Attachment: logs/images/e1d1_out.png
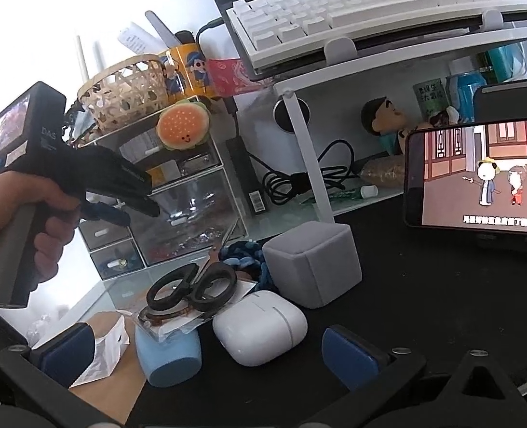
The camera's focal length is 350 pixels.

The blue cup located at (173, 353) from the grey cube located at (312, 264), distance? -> approximately 9.8 cm
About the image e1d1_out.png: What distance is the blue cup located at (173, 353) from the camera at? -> approximately 18.3 cm
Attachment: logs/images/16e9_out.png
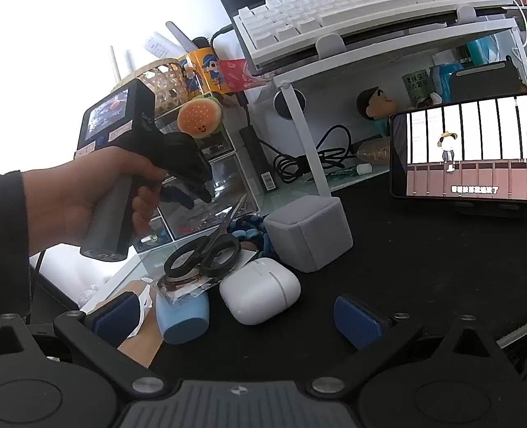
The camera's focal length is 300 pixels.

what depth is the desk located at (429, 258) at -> approximately 17.4 cm
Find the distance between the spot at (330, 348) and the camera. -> approximately 14.2 cm
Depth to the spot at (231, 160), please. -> approximately 42.4 cm
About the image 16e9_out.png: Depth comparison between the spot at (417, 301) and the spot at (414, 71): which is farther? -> the spot at (414, 71)
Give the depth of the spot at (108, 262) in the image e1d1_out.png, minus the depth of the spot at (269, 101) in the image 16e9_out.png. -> -7.1 cm
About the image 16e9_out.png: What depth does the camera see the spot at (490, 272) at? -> approximately 13.4 cm
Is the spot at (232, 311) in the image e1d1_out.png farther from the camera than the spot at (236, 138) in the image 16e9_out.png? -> nope
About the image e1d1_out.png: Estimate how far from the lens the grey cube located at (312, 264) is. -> approximately 21.7 cm
